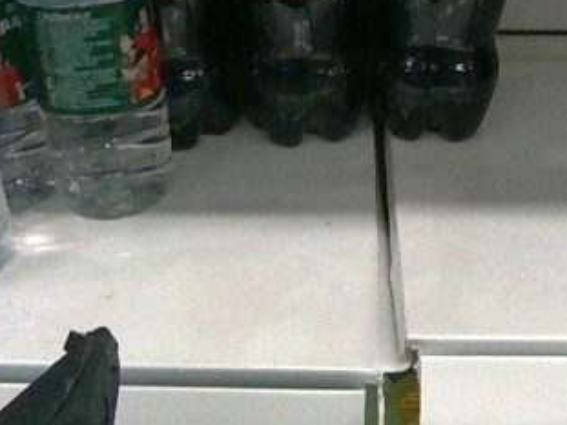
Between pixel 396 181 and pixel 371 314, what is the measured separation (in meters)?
0.104

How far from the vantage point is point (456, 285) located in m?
0.328

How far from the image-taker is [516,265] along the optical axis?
13.29 inches

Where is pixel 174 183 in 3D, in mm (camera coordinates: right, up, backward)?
(-62, 17, -428)

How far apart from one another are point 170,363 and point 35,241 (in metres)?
0.120

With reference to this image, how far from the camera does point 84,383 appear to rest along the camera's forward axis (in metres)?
0.091

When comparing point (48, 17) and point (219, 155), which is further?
point (219, 155)

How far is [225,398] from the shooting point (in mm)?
306

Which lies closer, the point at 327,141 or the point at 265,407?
the point at 265,407

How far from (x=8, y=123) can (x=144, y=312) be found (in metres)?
0.126

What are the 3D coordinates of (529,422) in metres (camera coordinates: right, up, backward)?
(0.099, -0.085, -0.291)

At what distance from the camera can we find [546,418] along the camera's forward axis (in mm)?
290

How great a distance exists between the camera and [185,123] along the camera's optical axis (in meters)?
0.444

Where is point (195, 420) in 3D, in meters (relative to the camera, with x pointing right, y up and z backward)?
(-0.036, -0.086, -0.312)

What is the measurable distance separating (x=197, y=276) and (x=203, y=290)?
1.2cm

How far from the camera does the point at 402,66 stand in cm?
42.0

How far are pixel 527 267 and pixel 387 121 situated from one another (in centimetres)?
15.0

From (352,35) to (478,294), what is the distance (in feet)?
0.606

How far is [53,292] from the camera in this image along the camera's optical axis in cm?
35.3

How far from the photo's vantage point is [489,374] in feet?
0.964
